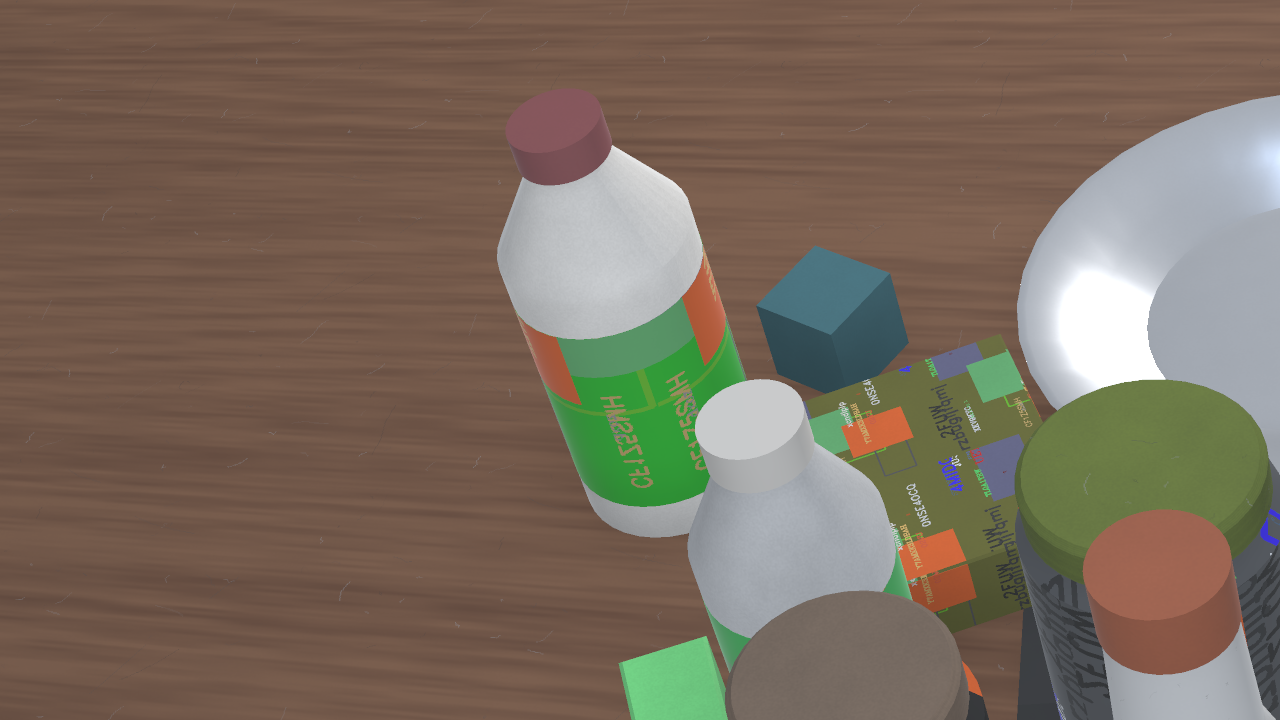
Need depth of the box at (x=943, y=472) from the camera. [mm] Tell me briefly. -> It's 920 millimetres away.
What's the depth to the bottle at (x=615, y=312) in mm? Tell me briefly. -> Roughly 908 millimetres.
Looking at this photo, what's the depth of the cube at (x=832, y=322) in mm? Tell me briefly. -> Roughly 981 millimetres.
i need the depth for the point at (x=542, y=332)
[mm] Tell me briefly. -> Close to 923 millimetres.
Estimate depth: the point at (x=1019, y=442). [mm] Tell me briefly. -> That's 921 millimetres.
